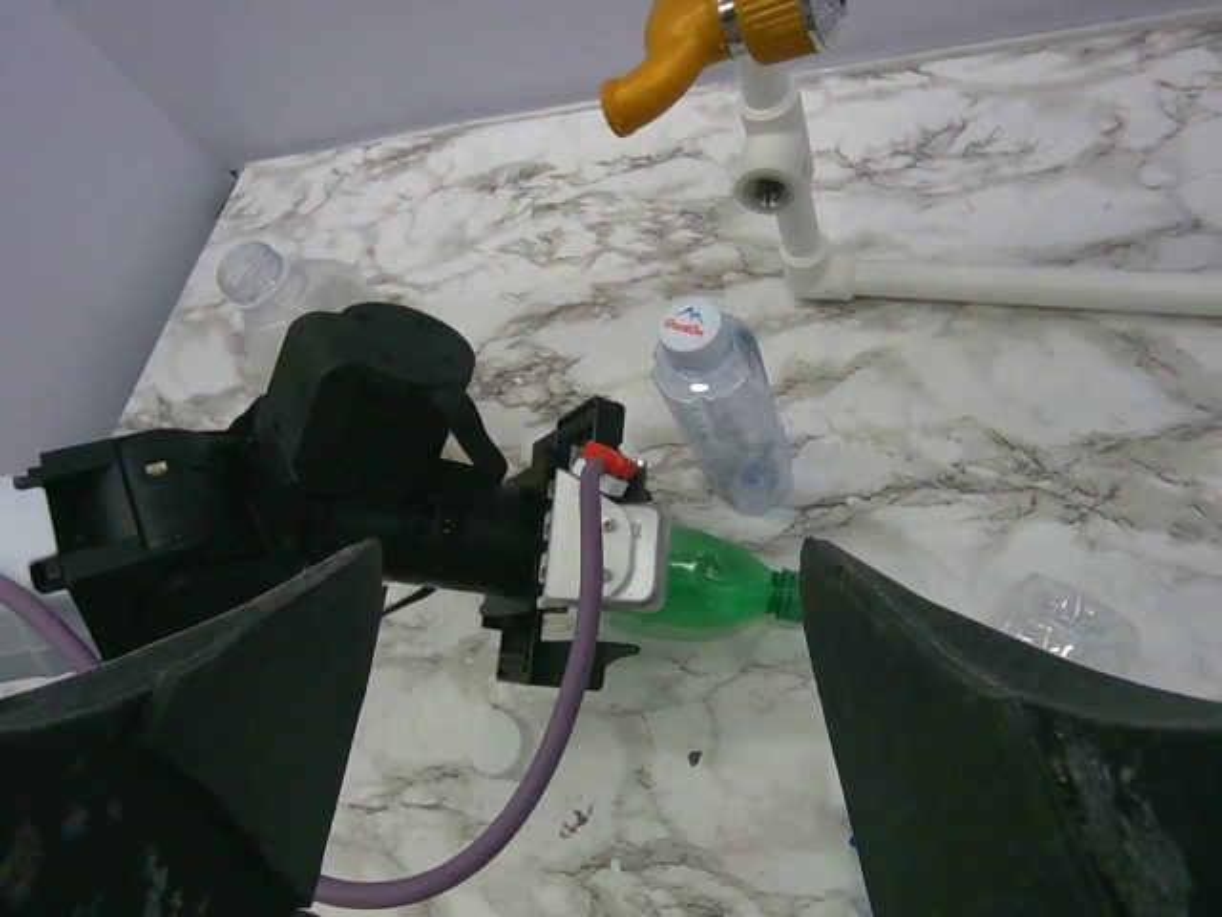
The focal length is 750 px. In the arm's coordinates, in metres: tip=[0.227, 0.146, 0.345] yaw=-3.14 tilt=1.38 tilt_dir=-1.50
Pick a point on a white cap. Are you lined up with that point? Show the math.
White cap: at (694, 335)
Going straight down, the gripper lands at: (806, 758)
Offset right in the picture ~ -0.008 m
Offset up in the picture ~ 0.166 m
Picture right, in the arm's axes = (cos(yaw), sin(yaw)) = (cos(-3.14), sin(-3.14)) = (-1.000, -0.002)
Picture up, in the arm's axes = (-sin(yaw), cos(yaw)) = (0.002, -1.000)
Move = offset right * picture right + offset up * picture up = -0.008 * (-1.000, -0.002) + 0.166 * (0.002, -1.000) = (0.008, -0.166) m
New position = tip + move = (0.227, 0.146) + (0.008, -0.166) = (0.235, -0.020) m
Length of the move = sqrt(0.008**2 + (-0.166)**2) = 0.166 m
Lined up (within 0.02 m)? 0.166 >= 0.02, so no
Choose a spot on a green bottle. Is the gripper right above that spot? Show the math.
Green bottle: at (718, 591)
Going straight down, the gripper lands at: (806, 758)
Offset right in the picture ~ -0.034 m
Offset up in the picture ~ 0.088 m
Picture right, in the arm's axes = (cos(yaw), sin(yaw)) = (cos(-3.14), sin(-3.14)) = (-1.000, -0.002)
Picture up, in the arm's axes = (-sin(yaw), cos(yaw)) = (0.002, -1.000)
Move = offset right * picture right + offset up * picture up = -0.034 * (-1.000, -0.002) + 0.088 * (0.002, -1.000) = (0.034, -0.088) m
New position = tip + move = (0.227, 0.146) + (0.034, -0.088) = (0.261, 0.058) m
Length of the move = sqrt(0.034**2 + (-0.088)**2) = 0.094 m
Lined up (within 0.02 m)? 0.094 >= 0.02, so no
